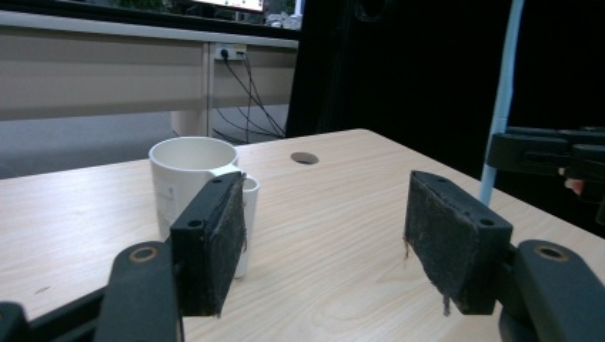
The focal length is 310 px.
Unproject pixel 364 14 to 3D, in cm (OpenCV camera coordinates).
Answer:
(25.3, -64.1, 126.3)

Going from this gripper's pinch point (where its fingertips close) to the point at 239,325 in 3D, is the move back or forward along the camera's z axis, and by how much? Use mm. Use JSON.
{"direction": "forward", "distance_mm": 125}

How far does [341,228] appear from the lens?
0.369 m

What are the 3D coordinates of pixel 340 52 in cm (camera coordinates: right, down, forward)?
(16.8, -53.3, 138.2)

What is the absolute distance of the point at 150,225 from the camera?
12.82 inches

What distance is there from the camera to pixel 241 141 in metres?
2.150

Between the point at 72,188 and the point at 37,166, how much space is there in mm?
1666

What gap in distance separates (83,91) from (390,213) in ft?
4.836

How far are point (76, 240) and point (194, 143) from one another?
5.64 inches

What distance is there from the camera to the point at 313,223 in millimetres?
373

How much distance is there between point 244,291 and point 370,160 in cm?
36.8

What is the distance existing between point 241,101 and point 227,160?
1.576m

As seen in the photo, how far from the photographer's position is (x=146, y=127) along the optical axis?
225.2 centimetres

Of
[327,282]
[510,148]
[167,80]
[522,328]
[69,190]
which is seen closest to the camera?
[522,328]

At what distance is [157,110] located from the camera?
1.573 meters

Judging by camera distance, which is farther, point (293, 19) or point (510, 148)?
point (293, 19)

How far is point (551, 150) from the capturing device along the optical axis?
193mm

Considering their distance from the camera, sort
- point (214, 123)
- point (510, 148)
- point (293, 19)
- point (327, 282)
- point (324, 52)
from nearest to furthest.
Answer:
point (510, 148) < point (327, 282) < point (324, 52) < point (293, 19) < point (214, 123)

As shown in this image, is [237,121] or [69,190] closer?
[69,190]

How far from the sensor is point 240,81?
1.653 meters

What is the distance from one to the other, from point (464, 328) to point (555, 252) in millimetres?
252

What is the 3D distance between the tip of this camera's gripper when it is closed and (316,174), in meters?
0.373

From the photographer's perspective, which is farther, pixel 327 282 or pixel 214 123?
pixel 214 123

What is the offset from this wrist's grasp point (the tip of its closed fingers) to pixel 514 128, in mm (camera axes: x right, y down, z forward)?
(138, -37, 101)

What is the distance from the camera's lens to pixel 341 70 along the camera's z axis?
1.409 metres

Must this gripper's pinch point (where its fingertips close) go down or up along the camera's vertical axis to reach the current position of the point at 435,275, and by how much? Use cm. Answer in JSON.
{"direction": "down", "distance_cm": 2.2}

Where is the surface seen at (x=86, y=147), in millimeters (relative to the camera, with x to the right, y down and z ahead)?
(-1305, -143, 1853)
